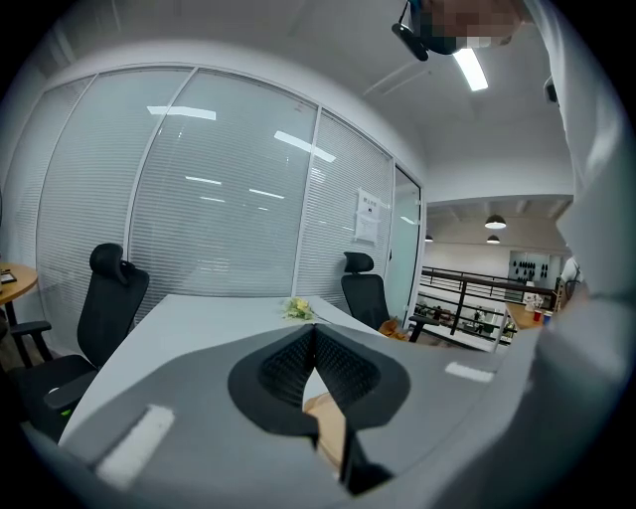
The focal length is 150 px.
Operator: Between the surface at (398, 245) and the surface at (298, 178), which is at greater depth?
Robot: The surface at (398, 245)
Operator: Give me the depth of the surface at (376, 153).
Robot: 1460 millimeters
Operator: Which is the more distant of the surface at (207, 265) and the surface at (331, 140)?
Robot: The surface at (331, 140)
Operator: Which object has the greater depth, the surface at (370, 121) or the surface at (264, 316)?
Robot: The surface at (370, 121)
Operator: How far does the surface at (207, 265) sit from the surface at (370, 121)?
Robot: 2182 millimeters
